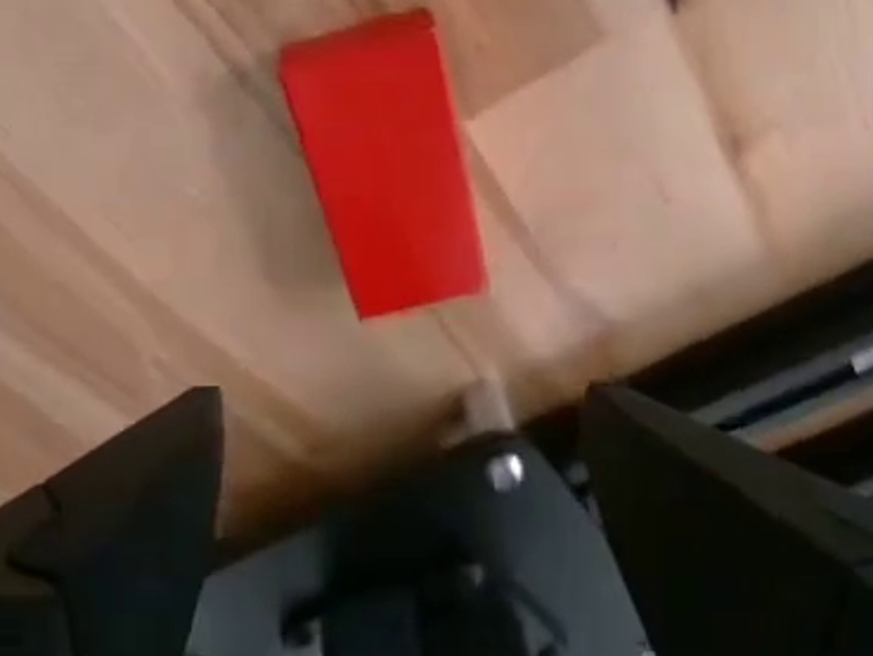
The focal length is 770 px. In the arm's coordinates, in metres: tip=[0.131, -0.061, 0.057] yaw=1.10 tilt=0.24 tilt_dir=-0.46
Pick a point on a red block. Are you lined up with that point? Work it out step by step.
Red block: at (363, 76)
Spot straight below the gripper: (389, 218)
Offset right in the image ≈ -0.006 m
Offset up in the image ≈ 0.029 m
Image right, in the arm's axes = (cos(yaw), sin(yaw)) = (cos(1.10), sin(1.10)) = (0.454, 0.891)
Image up, in the arm's axes = (-sin(yaw), cos(yaw)) = (-0.891, 0.454)
Move = offset right · image right + offset up · image up = -0.006 · (0.454, 0.891) + 0.029 · (-0.891, 0.454) = (-0.029, 0.008) m
New position = tip + move = (0.131, -0.061) + (-0.029, 0.008) = (0.102, -0.053) m
Length of the move = √((-0.029)² + 0.008²) = 0.030 m
Lined up (within 0.02 m)? 0.030 ≥ 0.02, so no
